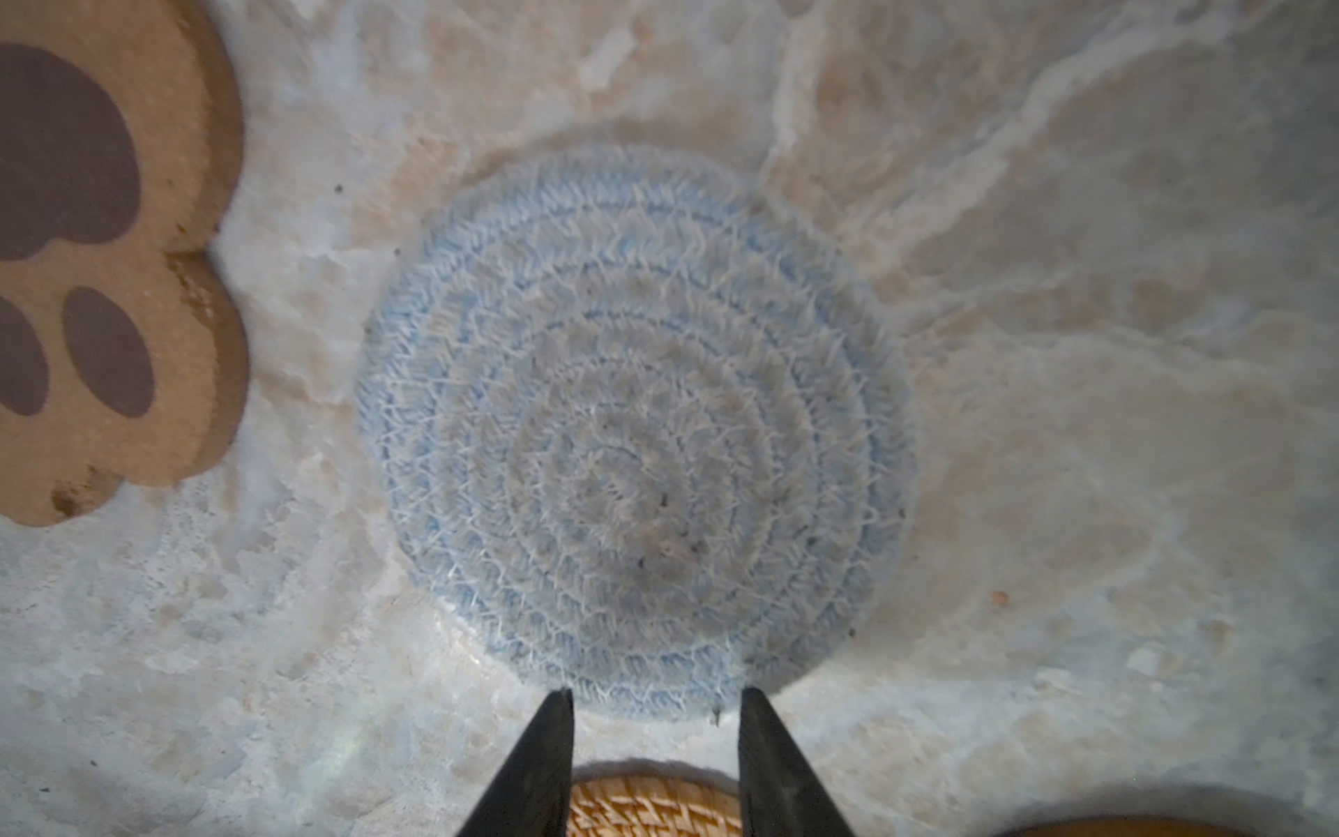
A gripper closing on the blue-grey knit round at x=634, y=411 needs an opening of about 11.6 centimetres.
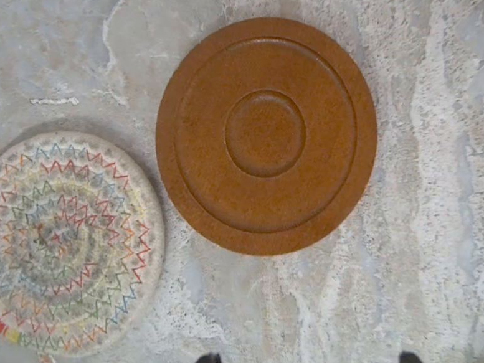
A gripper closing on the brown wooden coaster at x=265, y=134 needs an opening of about 10.9 centimetres.
